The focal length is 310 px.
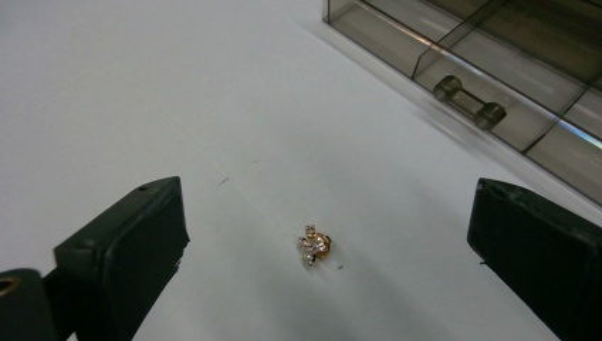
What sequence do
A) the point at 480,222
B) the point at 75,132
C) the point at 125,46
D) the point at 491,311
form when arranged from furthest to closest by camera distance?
the point at 125,46 > the point at 75,132 > the point at 491,311 > the point at 480,222

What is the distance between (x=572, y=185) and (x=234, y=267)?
0.545 feet

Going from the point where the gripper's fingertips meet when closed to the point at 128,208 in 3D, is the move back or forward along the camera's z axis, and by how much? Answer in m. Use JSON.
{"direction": "back", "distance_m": 0.043}

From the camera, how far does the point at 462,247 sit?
0.137m

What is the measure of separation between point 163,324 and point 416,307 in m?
0.104

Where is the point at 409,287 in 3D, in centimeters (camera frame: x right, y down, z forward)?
(4.6, 5.0, 13.0)

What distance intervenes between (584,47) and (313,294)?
0.209 meters

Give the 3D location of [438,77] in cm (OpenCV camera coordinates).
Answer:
(7.6, -5.1, 17.0)

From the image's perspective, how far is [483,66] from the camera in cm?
18.9

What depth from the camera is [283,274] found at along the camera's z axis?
0.440ft

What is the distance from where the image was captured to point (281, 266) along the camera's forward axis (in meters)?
0.136

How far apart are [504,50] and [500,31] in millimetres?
14

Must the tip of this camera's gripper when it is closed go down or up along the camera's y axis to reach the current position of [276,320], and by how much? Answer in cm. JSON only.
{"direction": "down", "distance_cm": 5.5}

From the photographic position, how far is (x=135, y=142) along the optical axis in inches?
6.75

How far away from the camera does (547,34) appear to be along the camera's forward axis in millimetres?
188

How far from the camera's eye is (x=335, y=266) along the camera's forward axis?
135mm

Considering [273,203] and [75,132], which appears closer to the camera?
[273,203]

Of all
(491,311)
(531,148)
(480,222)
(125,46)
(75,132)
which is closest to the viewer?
(480,222)

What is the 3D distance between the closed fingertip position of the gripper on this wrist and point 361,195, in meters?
0.044

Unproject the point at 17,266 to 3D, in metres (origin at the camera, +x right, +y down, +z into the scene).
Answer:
(-0.128, 0.044, 0.139)

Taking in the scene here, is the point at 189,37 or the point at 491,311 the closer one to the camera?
the point at 491,311

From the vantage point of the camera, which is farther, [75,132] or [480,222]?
[75,132]

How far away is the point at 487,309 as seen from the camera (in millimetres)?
125

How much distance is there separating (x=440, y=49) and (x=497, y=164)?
6.5 cm

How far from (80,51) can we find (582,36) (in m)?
0.318

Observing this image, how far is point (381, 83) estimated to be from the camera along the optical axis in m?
0.186

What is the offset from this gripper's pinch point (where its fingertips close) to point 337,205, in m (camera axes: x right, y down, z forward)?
(0.009, 0.010, 0.037)
